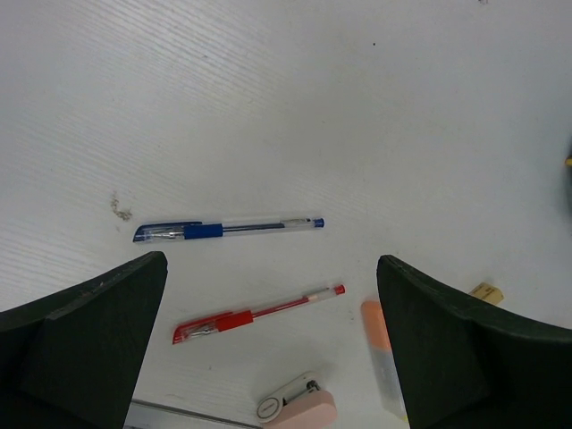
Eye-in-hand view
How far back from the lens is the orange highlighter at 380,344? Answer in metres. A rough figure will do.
0.32 m
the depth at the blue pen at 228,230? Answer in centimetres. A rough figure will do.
27 cm
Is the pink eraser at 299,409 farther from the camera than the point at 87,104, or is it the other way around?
the pink eraser at 299,409
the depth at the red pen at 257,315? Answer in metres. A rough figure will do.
0.29 m
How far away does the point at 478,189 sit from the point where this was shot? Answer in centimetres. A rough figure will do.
33 cm
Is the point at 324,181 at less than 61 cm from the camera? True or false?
true
